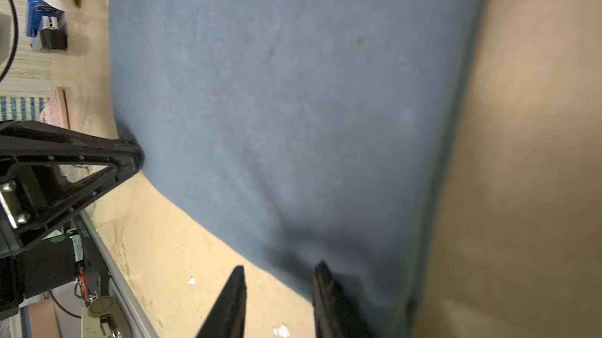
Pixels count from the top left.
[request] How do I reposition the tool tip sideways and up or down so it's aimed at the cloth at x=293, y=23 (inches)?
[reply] Right: 0.2 inches, then up: 3.2 inches.
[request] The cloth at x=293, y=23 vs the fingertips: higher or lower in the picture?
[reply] Higher.
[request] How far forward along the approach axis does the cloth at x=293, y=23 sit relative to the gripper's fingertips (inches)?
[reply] Approximately 0.9 inches.
